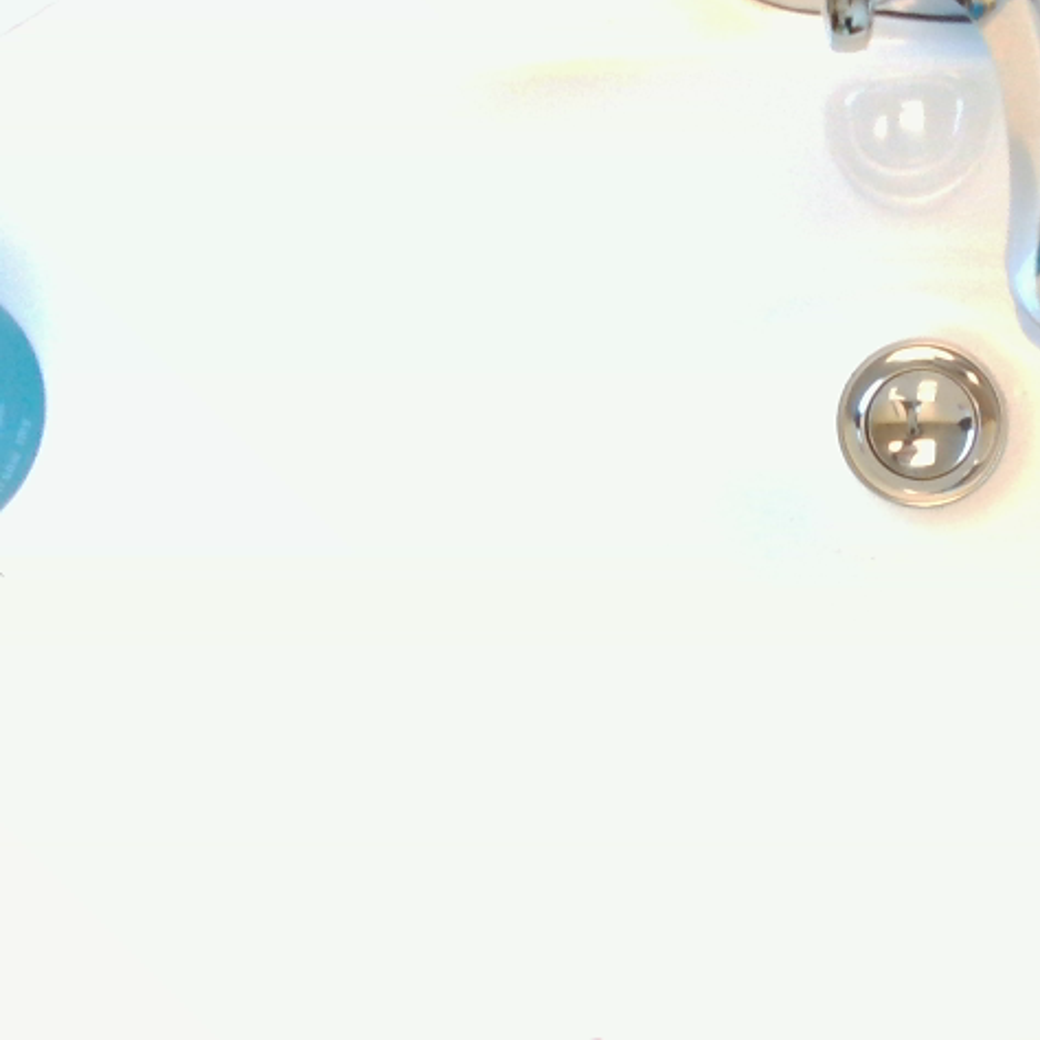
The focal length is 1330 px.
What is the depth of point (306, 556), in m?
0.398
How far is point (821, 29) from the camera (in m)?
0.402
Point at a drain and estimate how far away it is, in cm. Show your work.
Position in the image: (922, 422)
Edge pixels: (862, 365), (980, 483)
Size in pixels = √((980 − 862)² + (483 − 365)²) = 167 px
True size ≈ 4.9 cm
Distance from the camera = focal length × true size ÷ size in pixels = 1330 × 4.9 ÷ 167 = 39.0 cm
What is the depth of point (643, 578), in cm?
39.5
